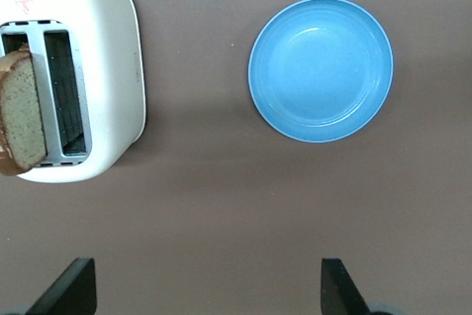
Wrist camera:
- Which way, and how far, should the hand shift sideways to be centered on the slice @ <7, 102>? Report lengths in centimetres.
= 18.6 left
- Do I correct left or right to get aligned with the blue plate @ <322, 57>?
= right
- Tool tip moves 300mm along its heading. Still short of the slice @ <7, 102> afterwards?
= No.
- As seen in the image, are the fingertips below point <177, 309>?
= No.
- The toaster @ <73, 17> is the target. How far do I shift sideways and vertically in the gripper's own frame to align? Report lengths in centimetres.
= 14.5 left and 14.4 up
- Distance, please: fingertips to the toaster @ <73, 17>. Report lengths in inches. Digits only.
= 11.7
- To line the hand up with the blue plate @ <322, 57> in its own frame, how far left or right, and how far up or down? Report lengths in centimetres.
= 13.3 right and 11.7 up
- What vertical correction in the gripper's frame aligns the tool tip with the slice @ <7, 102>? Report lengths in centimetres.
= 6.4 up
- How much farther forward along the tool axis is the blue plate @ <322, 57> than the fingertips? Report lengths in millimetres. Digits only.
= 383
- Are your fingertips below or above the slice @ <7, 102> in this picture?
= Below.
